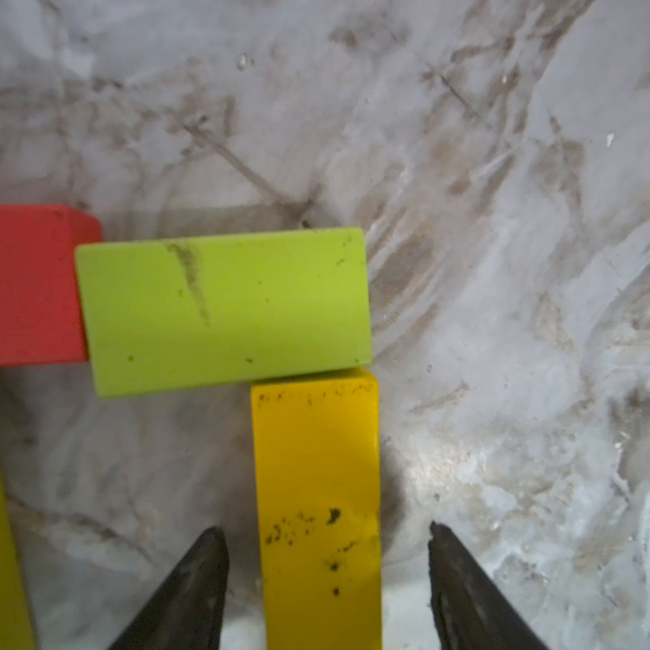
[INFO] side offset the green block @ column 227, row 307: 2.2 cm to the left
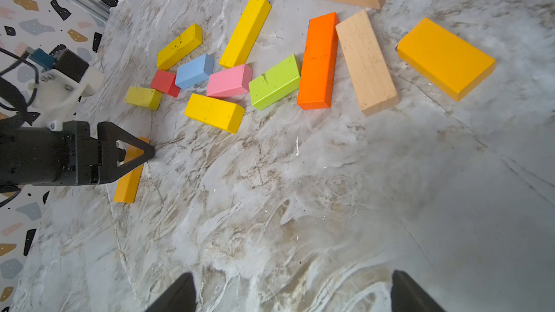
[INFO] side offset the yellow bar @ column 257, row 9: 4.8 cm to the left
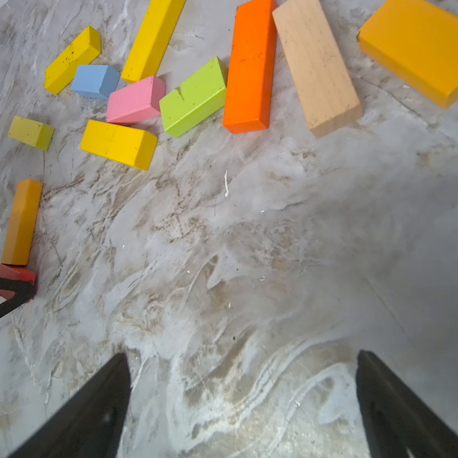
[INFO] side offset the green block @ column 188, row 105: 4.4 cm to the left
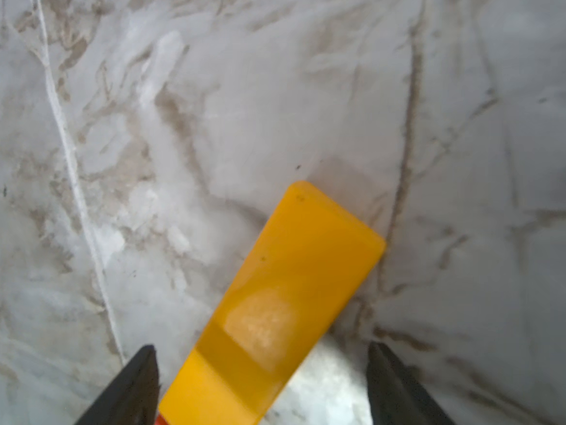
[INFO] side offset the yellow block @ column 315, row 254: 1.2 cm to the right
